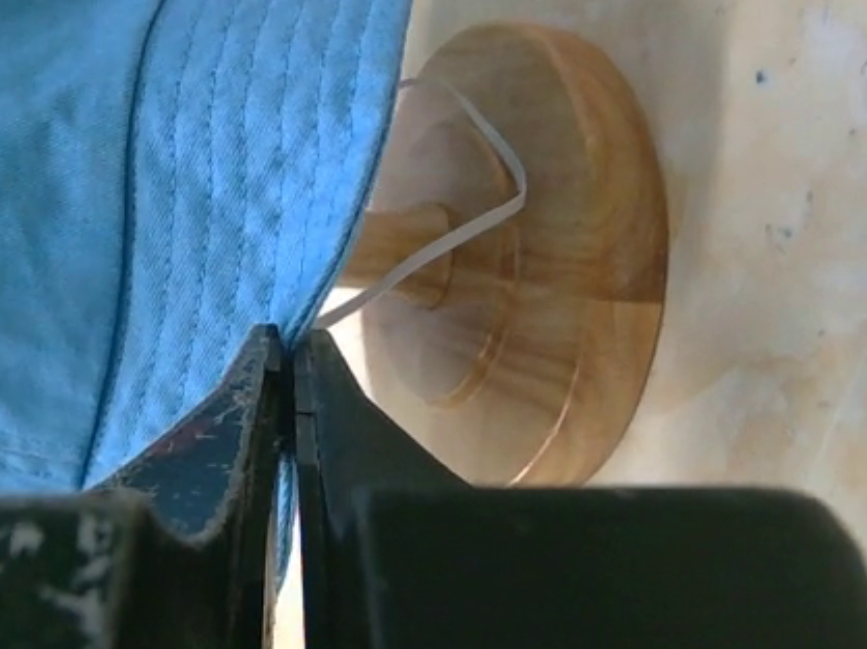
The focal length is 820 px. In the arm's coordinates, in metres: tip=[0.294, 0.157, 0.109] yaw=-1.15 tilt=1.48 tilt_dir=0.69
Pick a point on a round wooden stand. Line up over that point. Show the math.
Round wooden stand: pixel (544, 247)
Going straight down, the gripper lands at: (715, 381)
Gap right in the picture ≈ -0.025 m
Gap up in the picture ≈ 0.039 m
Picture right, in the arm's axes = (cos(yaw), sin(yaw)) = (cos(-1.15), sin(-1.15)) = (0.408, -0.913)
Picture up, in the arm's axes = (-sin(yaw), cos(yaw)) = (0.913, 0.408)
Move = gap right * picture right + gap up * picture up = -0.025 * (0.408, -0.913) + 0.039 * (0.913, 0.408) = (0.025, 0.039) m
Goal = tip + move = (0.294, 0.157) + (0.025, 0.039) = (0.319, 0.196) m
Length of the move = sqrt(0.025^2 + 0.039^2) = 0.046 m
Lined up already (within 0.02 m)? 0.046 >= 0.02, so no
